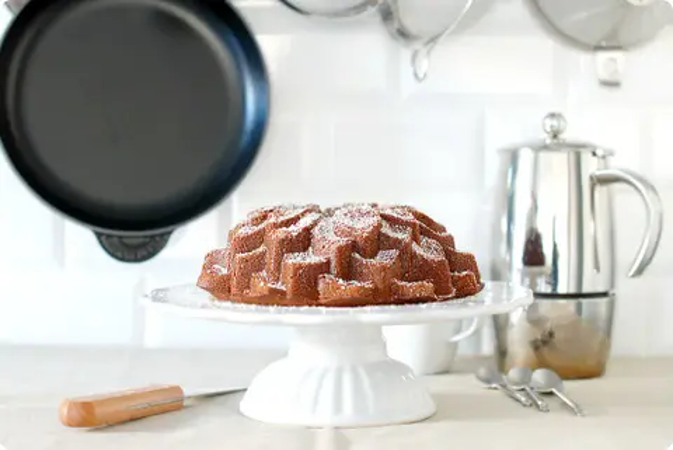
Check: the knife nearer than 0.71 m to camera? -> no
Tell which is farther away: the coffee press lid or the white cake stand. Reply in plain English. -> The coffee press lid.
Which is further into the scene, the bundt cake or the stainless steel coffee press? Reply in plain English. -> The stainless steel coffee press lies farther out.
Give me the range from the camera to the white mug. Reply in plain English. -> I'd say 1.46 m.
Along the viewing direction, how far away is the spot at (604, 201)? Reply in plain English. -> 1.48 m, roughly.
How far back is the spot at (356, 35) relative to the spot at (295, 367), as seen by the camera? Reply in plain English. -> Approximately 0.36 m.
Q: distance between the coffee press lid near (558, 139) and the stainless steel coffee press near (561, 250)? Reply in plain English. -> About 0.11 m, straight-line.
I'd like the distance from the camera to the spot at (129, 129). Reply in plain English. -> Depth: 1.64 m.
